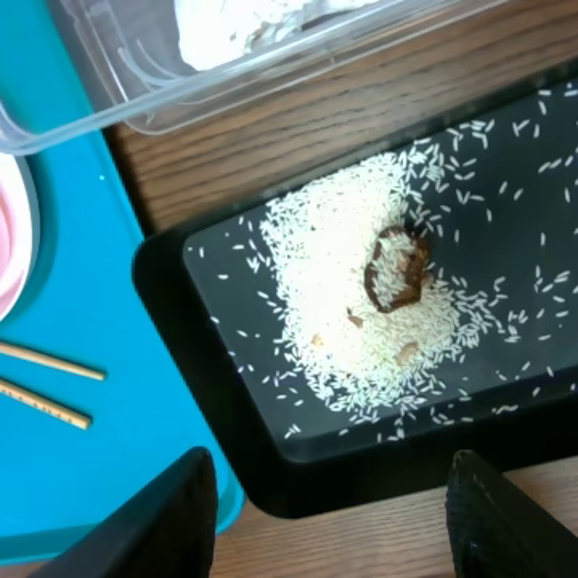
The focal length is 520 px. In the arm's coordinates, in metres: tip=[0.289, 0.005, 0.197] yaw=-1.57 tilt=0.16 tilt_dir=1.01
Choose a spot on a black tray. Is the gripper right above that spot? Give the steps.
Black tray: pixel (321, 468)
Going straight down, the gripper lands at: (381, 234)
Offset right in the image ≈ -0.032 m
Offset up in the image ≈ -0.158 m
Image right, in the arm's axes = (cos(yaw), sin(yaw)) = (cos(-1.57), sin(-1.57)) = (0.001, -1.000)
Image up, in the arm's axes = (-sin(yaw), cos(yaw)) = (1.000, 0.001)
Move = offset right × image right + offset up × image up = -0.032 × (0.001, -1.000) + (-0.158) × (1.000, 0.001) = (-0.158, 0.032) m
Target = tip + move = (0.289, 0.005) + (-0.158, 0.032) = (0.131, 0.037) m
Length of the move = √((-0.158)² + 0.032²) = 0.161 m
Lined up (within 0.02 m)? 0.161 ≥ 0.02, so no
